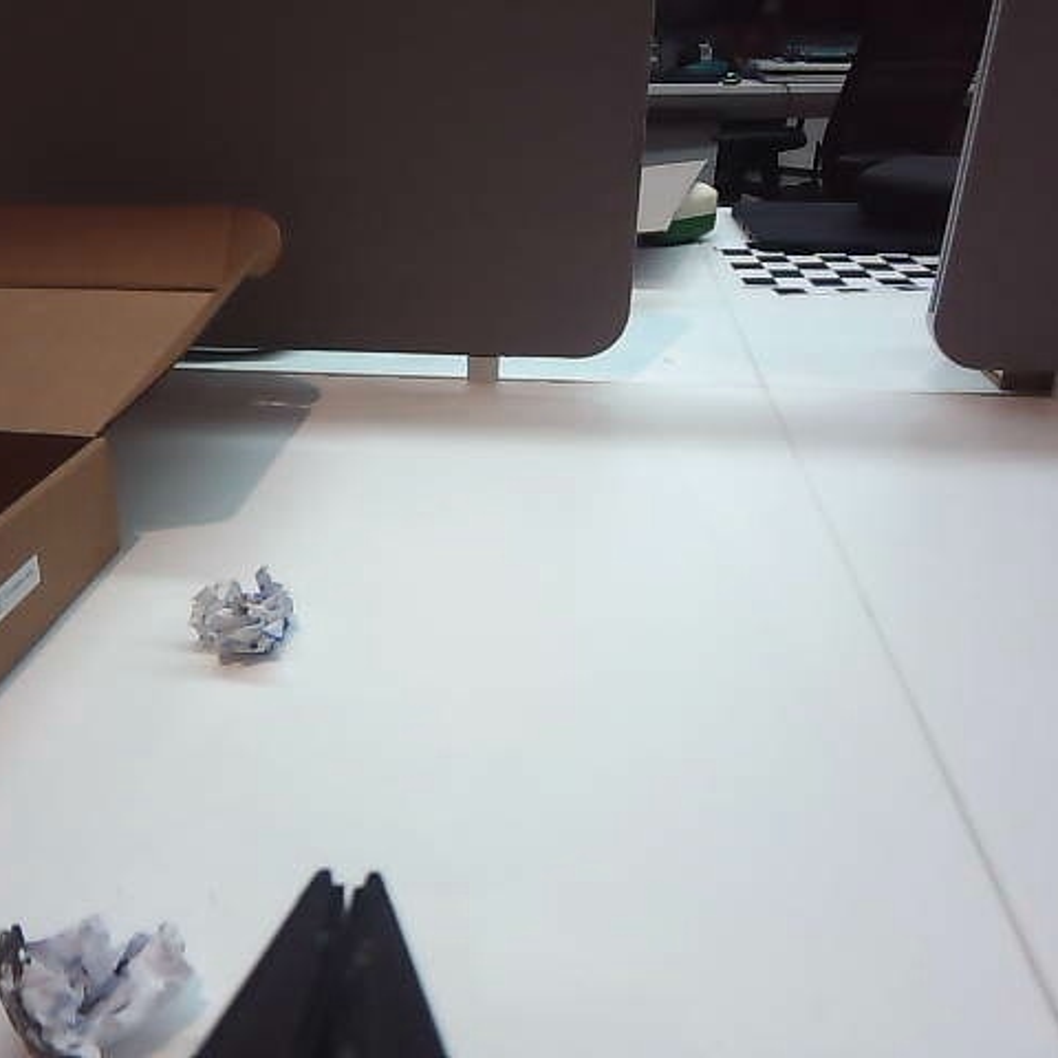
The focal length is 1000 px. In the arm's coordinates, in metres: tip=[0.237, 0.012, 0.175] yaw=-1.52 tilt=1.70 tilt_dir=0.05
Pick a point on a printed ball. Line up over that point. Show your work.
Printed ball: at (95, 984)
Where the gripper would land: below the image
Offset right in the image ≈ -0.084 m
Offset up in the image ≈ 0.116 m
Image right, in the arm's axes = (cos(yaw), sin(yaw)) = (cos(-1.52), sin(-1.52)) = (0.051, -0.999)
Image up, in the arm's axes = (-sin(yaw), cos(yaw)) = (0.999, 0.051)
Move = offset right × image right + offset up × image up = -0.084 × (0.051, -0.999) + 0.116 × (0.999, 0.051) = (0.112, 0.090) m
Goal = tip + move = (0.237, 0.012) + (0.112, 0.090) = (0.349, 0.102) m
Distance to move = √(0.112² + 0.090²) = 0.144 m
Lined up before the move (within 0.02 m)? 0.144 ≥ 0.02, so no
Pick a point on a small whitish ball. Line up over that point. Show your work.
Small whitish ball: at (241, 616)
Where the gripper would land: below the image
Offset right in the image ≈ -0.081 m
Offset up in the image ≈ 0.285 m
Image right, in the arm's axes = (cos(yaw), sin(yaw)) = (cos(-1.52), sin(-1.52)) = (0.051, -0.999)
Image up, in the arm's axes = (-sin(yaw), cos(yaw)) = (0.999, 0.051)
Move = offset right × image right + offset up × image up = -0.081 × (0.051, -0.999) + 0.285 × (0.999, 0.051) = (0.281, 0.095) m
Goal = tip + move = (0.237, 0.012) + (0.281, 0.095) = (0.518, 0.107) m
Distance to move = √(0.281² + 0.095²) = 0.297 m
Lined up before the move (within 0.02 m)? 0.297 ≥ 0.02, so no
